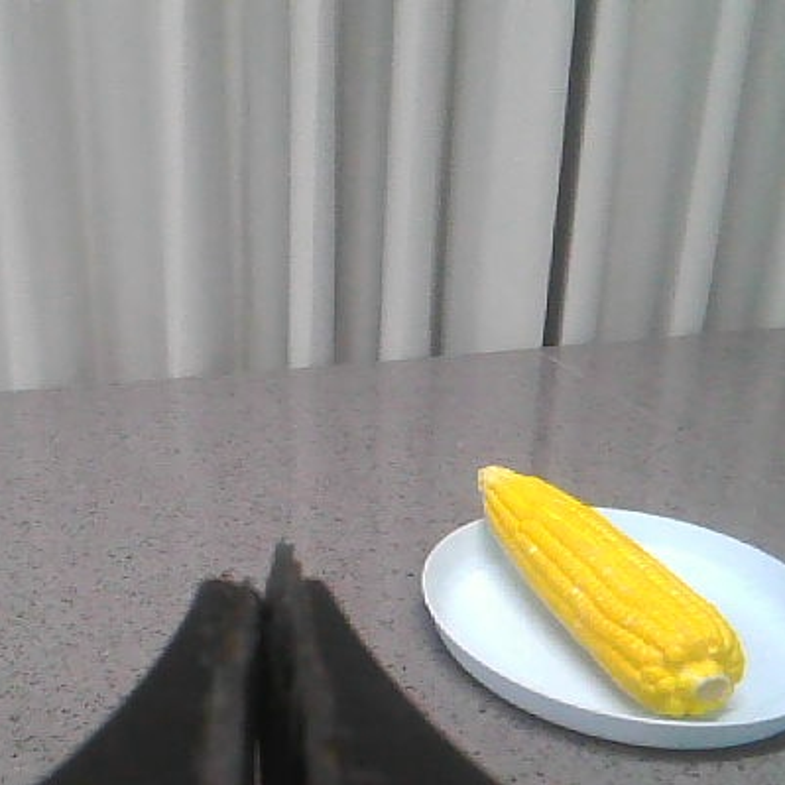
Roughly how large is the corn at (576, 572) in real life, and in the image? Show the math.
Actual size ≈ 15.5 cm
Endpoints: (482, 496), (731, 699)
Apparent size = √((731 - 482)² + (699 - 496)²) = 321 px
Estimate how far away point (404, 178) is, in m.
0.817
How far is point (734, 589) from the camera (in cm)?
47.9
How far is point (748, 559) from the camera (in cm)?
48.6
